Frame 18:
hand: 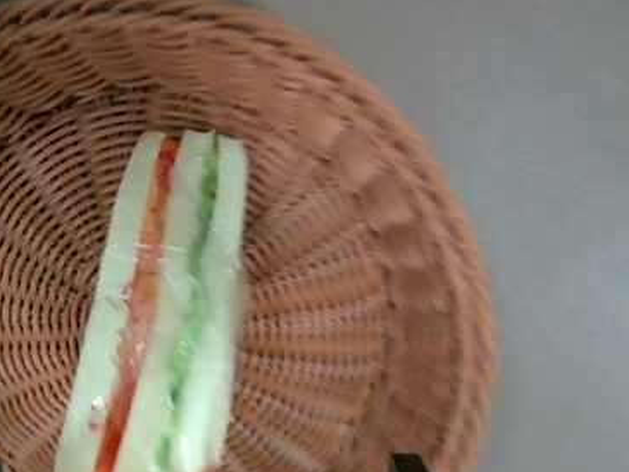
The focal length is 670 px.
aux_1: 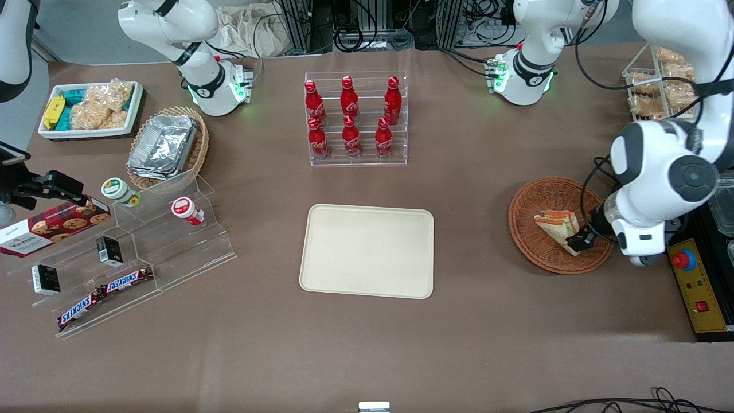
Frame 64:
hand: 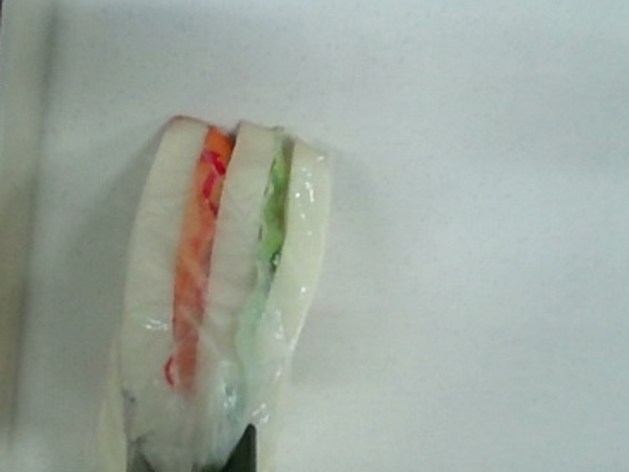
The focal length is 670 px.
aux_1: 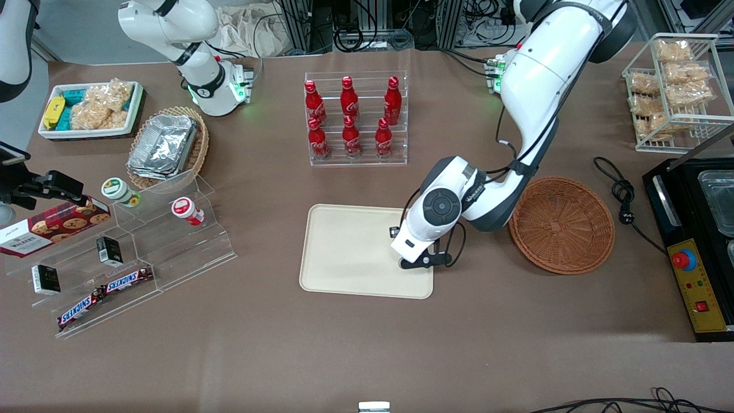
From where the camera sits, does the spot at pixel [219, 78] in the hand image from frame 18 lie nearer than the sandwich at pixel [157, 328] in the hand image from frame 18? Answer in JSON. {"result": false}
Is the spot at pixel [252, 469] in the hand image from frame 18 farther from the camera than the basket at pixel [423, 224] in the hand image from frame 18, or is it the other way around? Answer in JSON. {"result": "spot at pixel [252, 469] in the hand image from frame 18"}
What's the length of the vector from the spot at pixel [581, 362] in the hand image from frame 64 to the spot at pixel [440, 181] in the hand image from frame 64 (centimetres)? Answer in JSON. {"result_cm": 9.0}
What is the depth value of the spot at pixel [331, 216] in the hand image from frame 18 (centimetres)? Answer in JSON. {"result_cm": 29.8}
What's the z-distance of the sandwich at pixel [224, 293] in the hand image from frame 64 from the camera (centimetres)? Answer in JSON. {"result_cm": 15.2}
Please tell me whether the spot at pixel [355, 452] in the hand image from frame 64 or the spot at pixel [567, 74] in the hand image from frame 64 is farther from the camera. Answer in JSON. {"result": "spot at pixel [355, 452] in the hand image from frame 64"}
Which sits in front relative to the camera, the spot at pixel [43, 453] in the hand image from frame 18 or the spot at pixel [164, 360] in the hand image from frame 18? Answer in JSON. {"result": "spot at pixel [164, 360] in the hand image from frame 18"}
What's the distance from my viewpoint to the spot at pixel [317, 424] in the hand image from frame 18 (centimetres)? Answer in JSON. {"result_cm": 31.7}
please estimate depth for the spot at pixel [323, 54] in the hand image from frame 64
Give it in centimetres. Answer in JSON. {"result_cm": 19.9}
